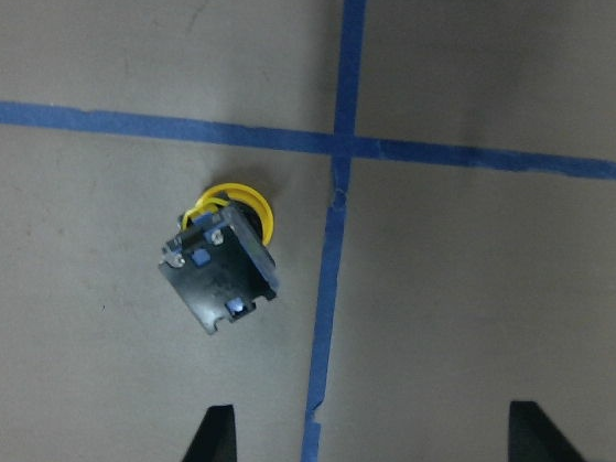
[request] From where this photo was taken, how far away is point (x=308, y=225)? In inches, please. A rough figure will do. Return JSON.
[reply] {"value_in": 10}
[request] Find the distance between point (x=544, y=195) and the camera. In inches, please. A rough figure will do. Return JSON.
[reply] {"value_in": 10}
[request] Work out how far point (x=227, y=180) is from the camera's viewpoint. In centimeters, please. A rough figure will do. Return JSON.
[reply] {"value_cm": 25}
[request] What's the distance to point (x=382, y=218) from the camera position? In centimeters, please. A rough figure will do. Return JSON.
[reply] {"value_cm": 26}
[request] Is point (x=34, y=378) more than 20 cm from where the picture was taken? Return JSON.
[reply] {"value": true}
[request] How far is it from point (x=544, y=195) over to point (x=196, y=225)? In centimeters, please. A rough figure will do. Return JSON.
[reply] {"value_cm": 18}
